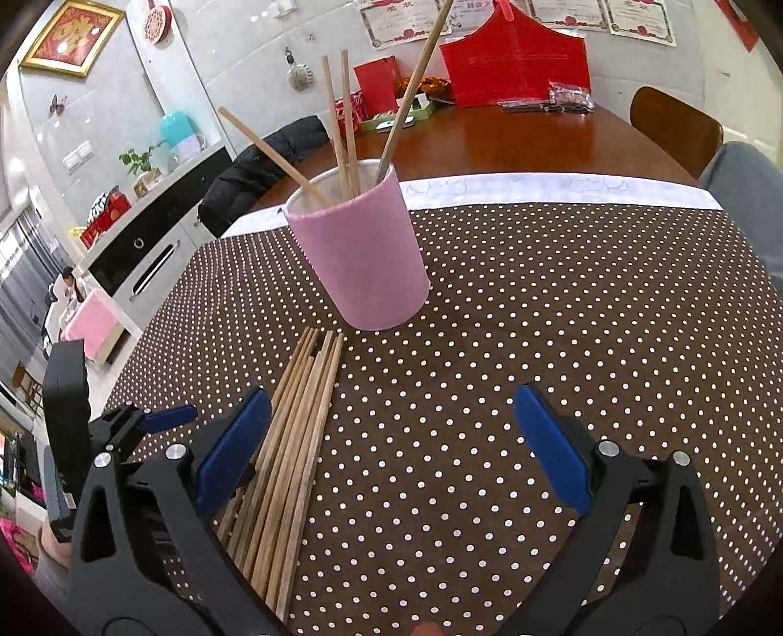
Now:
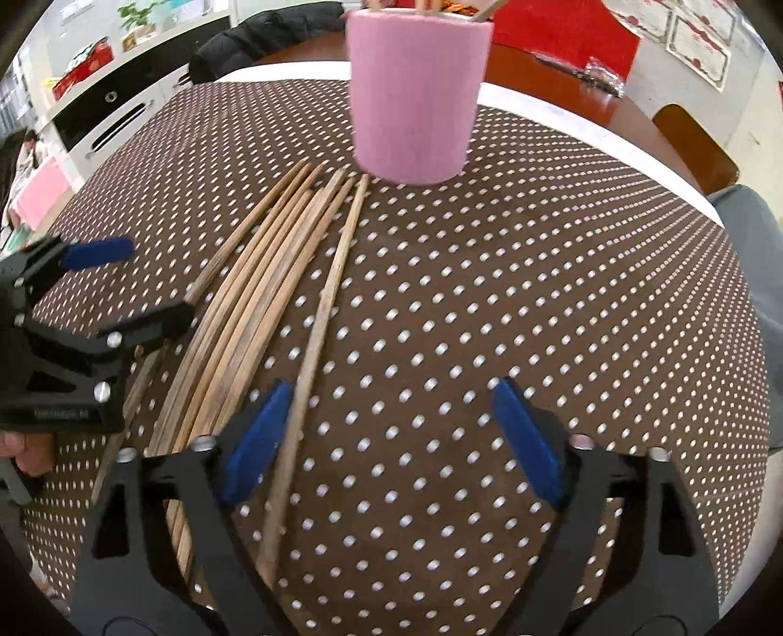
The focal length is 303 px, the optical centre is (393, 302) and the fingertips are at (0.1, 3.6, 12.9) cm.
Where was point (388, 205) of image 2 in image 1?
[368, 354]
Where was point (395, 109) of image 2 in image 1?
[346, 284]
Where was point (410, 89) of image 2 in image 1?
[354, 264]
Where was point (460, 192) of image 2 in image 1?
[425, 323]
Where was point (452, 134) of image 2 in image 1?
[402, 285]
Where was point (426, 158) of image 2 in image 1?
[388, 308]
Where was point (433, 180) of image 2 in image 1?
[401, 321]
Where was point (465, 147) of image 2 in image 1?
[426, 274]
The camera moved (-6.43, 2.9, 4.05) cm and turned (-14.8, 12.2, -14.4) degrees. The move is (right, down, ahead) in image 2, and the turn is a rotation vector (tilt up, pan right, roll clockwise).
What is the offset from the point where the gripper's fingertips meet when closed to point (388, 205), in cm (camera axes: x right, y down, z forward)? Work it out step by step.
In image 1: (368, 354)
Lens distortion: small
Corrected for the turn = (368, 354) rotated by (14.8, -12.2, 14.4) degrees = (299, 260)
Parallax in x = 299 - 388 = -89 px
Pixels from centre = 299 - 393 = -94 px
Depth = (focal length * move right - pixels from centre * move ahead) / parallax = (303 * (-6.43) - (-94) * 4.05) / (-89) = (-1948.29 - (-380.7)) / (-89) = -1567.59 / (-89) = 17.6 cm
Right of the camera: about -0.3 cm
Down from the camera: about -5.8 cm
Offset = (right, down, depth) - fingertips = (-0.3, -5.8, 17.6) - (0.1, 3.6, 12.9) = (-0.4, -9.4, 4.7) cm
Is that point where the fingertips would close? no
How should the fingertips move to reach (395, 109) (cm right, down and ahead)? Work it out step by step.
In image 1: (346, 284)
Lens distortion: large, but it mostly cancels out here
Corrected for the turn = (346, 284) rotated by (14.8, -12.2, 14.4) degrees = (290, 178)
Parallax in x = 290 - 395 = -105 px
Pixels from centre = 290 - 393 = -103 px
Depth = (focal length * move right - pixels from centre * move ahead) / parallax = (303 * (-6.43) - (-103) * 4.05) / (-105) = (-1948.29 - (-417.15)) / (-105) = -1531.14 / (-105) = 14.6 cm
Right of the camera: about 0.1 cm
Down from the camera: about -10.9 cm
Offset = (right, down, depth) - fingertips = (0.1, -10.9, 14.6) - (0.1, 3.6, 12.9) = (0.0, -14.5, 1.7) cm
Is that point where the fingertips would close? no
